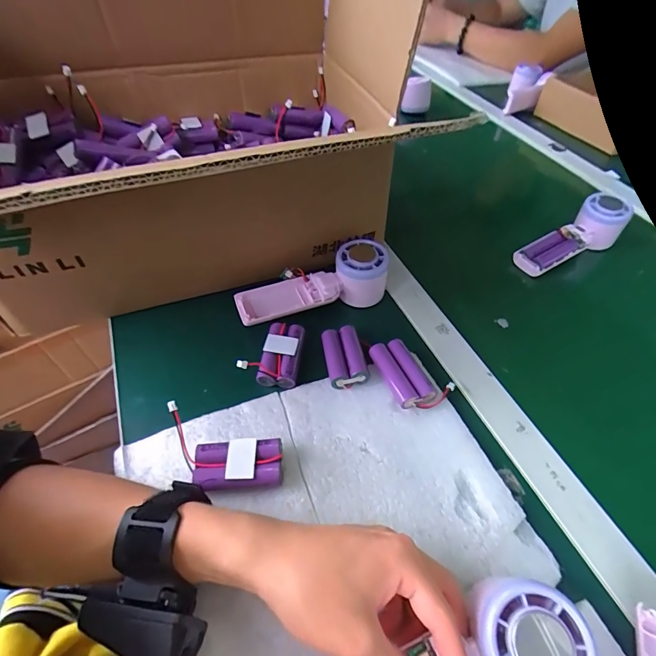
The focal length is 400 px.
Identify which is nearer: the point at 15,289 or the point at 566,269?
the point at 15,289

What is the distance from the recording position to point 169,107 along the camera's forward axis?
551 mm

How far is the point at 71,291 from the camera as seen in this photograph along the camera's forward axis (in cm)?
37.2

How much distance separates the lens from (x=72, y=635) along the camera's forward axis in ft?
1.162

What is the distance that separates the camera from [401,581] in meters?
0.216

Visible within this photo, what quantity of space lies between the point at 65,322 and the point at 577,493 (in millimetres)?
492

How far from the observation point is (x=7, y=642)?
0.332 m

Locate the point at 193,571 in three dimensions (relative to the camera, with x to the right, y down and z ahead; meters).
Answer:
(-0.077, 0.138, 0.225)

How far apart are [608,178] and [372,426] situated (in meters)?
0.653

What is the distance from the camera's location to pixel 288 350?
0.377m

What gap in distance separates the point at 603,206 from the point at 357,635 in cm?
55.8

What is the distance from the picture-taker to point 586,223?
0.514 meters

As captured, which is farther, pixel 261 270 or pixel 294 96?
pixel 294 96

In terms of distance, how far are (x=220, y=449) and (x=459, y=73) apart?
1.151m

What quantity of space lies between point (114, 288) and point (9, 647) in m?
0.314

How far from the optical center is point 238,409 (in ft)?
1.136

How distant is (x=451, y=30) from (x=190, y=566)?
1446 mm

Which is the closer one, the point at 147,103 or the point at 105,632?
the point at 105,632

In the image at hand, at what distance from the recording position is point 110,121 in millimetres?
455

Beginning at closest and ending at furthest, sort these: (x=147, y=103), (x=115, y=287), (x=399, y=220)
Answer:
(x=115, y=287)
(x=147, y=103)
(x=399, y=220)

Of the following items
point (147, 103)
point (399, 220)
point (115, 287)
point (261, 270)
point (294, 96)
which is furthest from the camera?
point (399, 220)

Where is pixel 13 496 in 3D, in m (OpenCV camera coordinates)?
(-0.196, 0.105, 0.248)

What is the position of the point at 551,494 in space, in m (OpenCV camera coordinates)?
(0.182, 0.136, 0.324)
